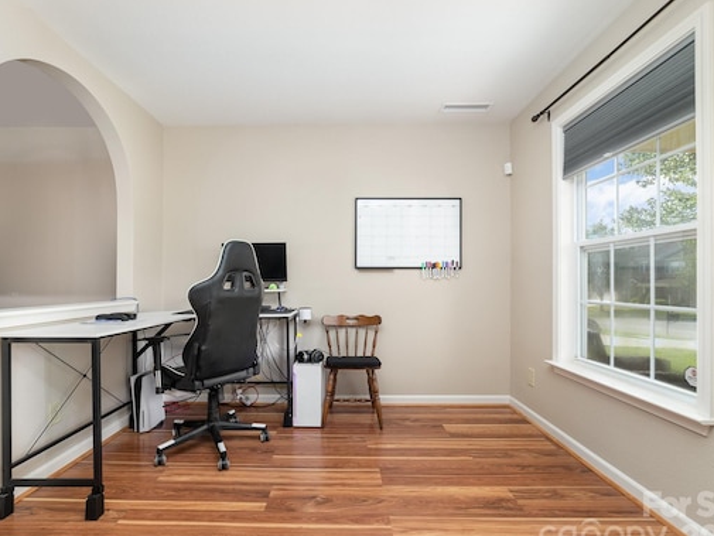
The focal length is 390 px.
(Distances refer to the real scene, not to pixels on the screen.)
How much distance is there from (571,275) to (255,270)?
7.16 ft

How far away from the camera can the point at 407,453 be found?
2.52 m

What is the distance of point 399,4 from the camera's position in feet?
6.73

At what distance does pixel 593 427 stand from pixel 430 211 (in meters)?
2.05

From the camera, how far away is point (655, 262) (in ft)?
6.81

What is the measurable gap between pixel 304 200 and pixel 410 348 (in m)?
1.68

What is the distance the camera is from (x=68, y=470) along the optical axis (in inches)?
86.7

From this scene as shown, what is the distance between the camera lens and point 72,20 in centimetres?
209

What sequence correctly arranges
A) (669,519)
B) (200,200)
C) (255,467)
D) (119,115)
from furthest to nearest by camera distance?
1. (200,200)
2. (119,115)
3. (255,467)
4. (669,519)

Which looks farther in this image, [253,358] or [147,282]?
[147,282]

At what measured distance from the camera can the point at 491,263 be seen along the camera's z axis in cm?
362

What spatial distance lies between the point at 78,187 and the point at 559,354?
4.15 m

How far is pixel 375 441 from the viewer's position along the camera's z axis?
2.70 metres

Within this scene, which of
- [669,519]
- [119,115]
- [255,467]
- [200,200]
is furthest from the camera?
[200,200]

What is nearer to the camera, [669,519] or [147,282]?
[669,519]

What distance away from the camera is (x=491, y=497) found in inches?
79.8

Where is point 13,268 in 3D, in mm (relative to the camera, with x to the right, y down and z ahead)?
(-3115, 1, 3336)

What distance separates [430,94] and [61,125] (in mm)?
3234

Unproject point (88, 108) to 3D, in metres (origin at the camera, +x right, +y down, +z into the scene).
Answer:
(-1.87, -1.11, 2.60)

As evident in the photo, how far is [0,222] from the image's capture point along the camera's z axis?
3.34 metres

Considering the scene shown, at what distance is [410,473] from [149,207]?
2878mm

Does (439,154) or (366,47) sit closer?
(366,47)

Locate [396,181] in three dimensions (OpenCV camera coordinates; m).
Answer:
(0.35, -0.79, 3.60)
